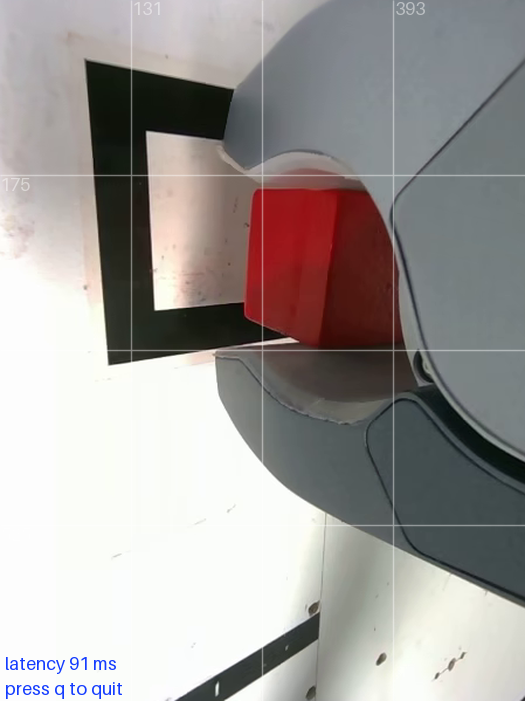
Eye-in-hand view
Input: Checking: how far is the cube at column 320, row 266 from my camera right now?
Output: 112 millimeters
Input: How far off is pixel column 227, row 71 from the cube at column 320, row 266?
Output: 99 millimeters
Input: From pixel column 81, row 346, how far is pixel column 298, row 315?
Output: 80 millimeters
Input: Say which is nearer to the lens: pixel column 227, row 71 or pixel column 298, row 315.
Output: pixel column 298, row 315
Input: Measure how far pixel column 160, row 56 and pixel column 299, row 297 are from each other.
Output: 99 millimeters
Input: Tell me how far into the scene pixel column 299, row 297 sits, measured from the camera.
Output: 119 millimeters
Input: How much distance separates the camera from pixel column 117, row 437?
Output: 171 millimeters
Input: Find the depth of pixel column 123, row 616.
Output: 190 millimeters
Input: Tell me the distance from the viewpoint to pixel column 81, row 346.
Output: 156 millimeters
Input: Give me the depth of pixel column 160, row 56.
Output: 150 millimeters
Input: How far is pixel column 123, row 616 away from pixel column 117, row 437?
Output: 81 millimeters
